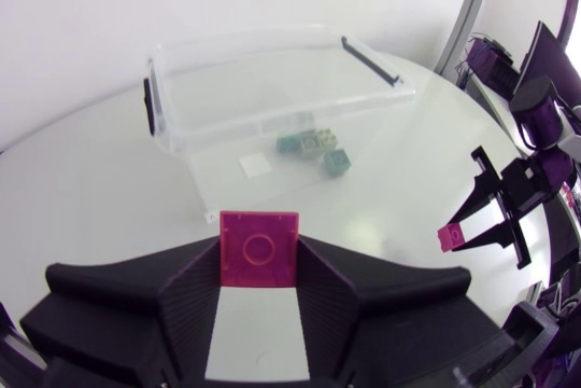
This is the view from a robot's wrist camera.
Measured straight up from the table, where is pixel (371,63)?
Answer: 16.3 centimeters
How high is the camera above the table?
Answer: 29.1 centimeters
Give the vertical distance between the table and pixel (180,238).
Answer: 0.0 centimeters
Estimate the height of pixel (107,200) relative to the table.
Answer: 0.0 centimeters
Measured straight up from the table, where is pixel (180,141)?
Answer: 17.5 centimeters
